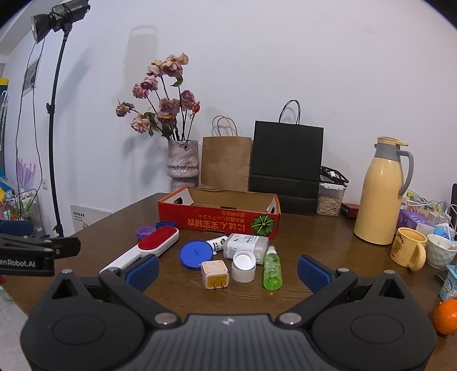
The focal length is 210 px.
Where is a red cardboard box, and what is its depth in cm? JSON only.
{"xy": [199, 209], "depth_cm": 54.2}
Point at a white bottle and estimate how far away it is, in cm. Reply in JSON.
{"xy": [256, 244], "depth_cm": 41.4}
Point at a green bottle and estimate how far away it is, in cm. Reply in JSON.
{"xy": [272, 263], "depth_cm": 36.8}
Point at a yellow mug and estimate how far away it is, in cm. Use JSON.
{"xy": [408, 250], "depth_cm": 37.1}
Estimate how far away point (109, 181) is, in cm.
103.9
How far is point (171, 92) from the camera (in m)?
0.835
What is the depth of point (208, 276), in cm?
32.6
